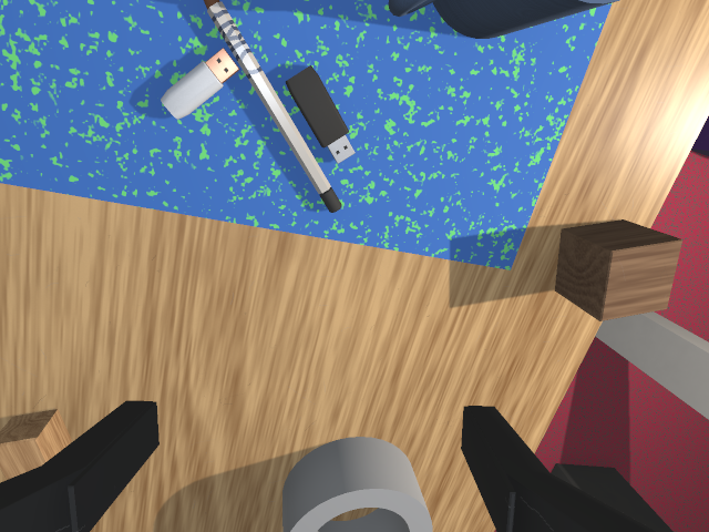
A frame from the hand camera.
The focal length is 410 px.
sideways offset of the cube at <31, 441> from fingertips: 0.18 metres to the left
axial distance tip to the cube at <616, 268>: 0.15 metres
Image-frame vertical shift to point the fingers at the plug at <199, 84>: up
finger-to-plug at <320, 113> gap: 0.17 metres
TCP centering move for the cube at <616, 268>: 0.17 metres to the right / 0.02 metres up
